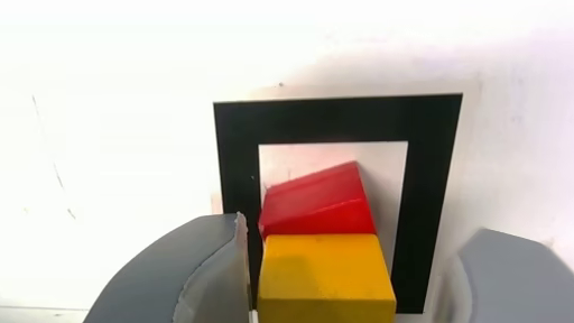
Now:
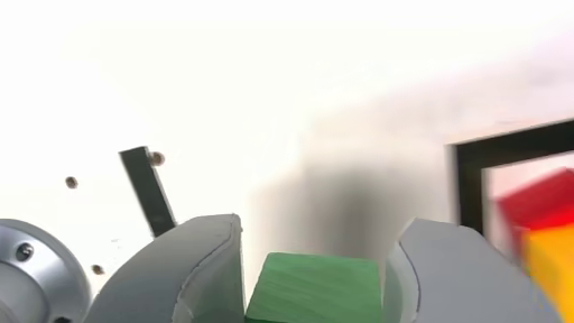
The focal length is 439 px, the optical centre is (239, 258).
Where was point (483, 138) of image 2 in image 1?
[256, 101]
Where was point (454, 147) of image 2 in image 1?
[220, 106]
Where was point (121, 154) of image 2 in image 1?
out of view
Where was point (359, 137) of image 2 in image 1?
[99, 68]
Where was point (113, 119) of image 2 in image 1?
out of view
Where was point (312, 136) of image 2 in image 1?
[38, 54]
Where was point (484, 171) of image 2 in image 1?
[258, 146]
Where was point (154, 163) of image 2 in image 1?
out of view
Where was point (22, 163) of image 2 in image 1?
out of view
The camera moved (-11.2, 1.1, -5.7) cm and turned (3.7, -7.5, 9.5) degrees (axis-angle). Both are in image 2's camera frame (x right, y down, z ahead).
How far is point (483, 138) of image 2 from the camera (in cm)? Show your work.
In image 1: (256, 101)
Lens distortion: small
Corrected for the turn = (256, 101) rotated by (-3.7, 7.5, -9.5) degrees = (289, 125)
Shift in x = 289 − 483 = -194 px
Pixels from centre = 289 − 239 = 50 px
Depth = (focal length × move right − pixels from centre × move ahead) ÷ shift = (439 × (-11.2) − 50 × (-5.7)) ÷ (-194) = (-4916.8 − (-285)) ÷ (-194) = -4631.8 ÷ (-194) = 23.9 cm
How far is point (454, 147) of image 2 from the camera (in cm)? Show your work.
In image 1: (220, 106)
Lens distortion: small
Corrected for the turn = (220, 106) rotated by (-3.7, 7.5, -9.5) degrees = (255, 137)
Shift in x = 255 − 454 = -199 px
Pixels from centre = 255 − 239 = 16 px
Depth = (focal length × move right − pixels from centre × move ahead) ÷ shift = (439 × (-11.2) − 16 × (-5.7)) ÷ (-199) = (-4916.8 − (-91.2)) ÷ (-199) = -4825.6 ÷ (-199) = 24.2 cm
